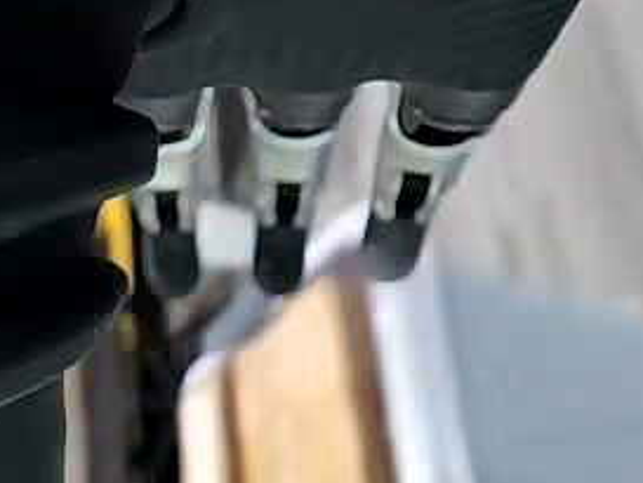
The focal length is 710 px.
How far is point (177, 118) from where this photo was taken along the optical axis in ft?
0.417

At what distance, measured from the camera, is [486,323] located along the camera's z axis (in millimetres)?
515

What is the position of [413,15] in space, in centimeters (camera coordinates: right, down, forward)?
(0.9, -2.3, 8.3)

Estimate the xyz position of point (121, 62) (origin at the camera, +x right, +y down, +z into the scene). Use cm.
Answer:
(-1.7, -1.5, 6.2)

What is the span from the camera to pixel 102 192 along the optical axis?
0.202 feet

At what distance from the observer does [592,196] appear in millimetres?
928

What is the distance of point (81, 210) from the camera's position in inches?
2.49

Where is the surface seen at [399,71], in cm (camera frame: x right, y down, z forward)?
(0.8, -1.9, 9.2)

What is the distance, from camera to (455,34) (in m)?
0.087

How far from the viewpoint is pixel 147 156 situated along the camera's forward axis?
6.6 cm

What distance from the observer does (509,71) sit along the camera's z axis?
3.81 inches

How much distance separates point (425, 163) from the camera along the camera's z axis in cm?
14.6
